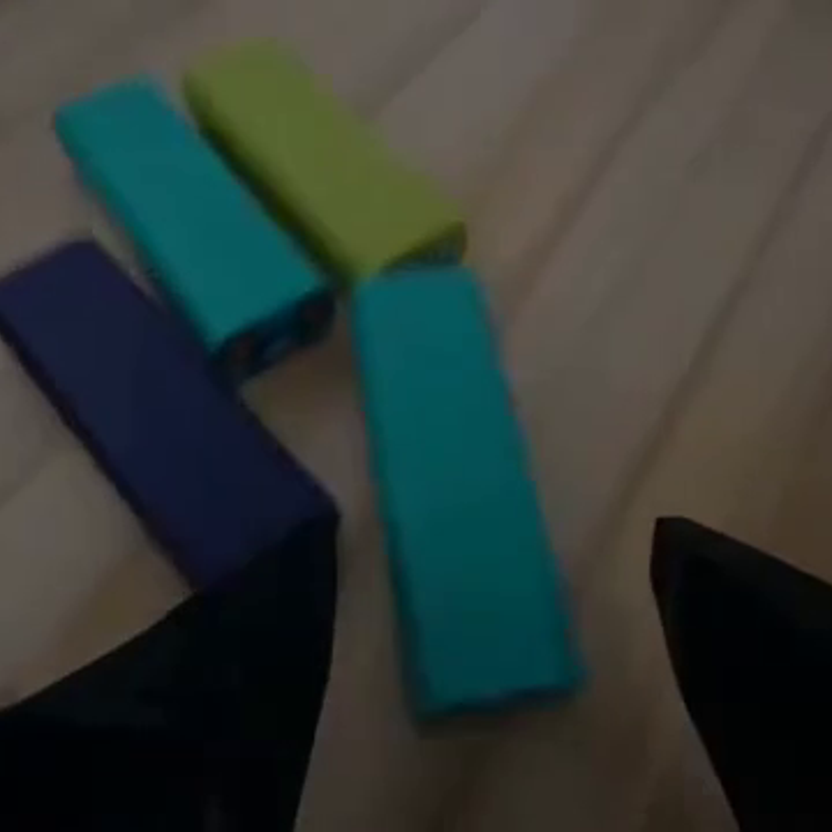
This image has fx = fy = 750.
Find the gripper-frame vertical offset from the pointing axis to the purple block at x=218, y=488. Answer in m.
up: 0.006 m
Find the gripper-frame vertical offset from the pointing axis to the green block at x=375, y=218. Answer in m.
up: 0.043 m
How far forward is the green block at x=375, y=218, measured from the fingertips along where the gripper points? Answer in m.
0.052 m
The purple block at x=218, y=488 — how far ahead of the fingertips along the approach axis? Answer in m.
0.009 m
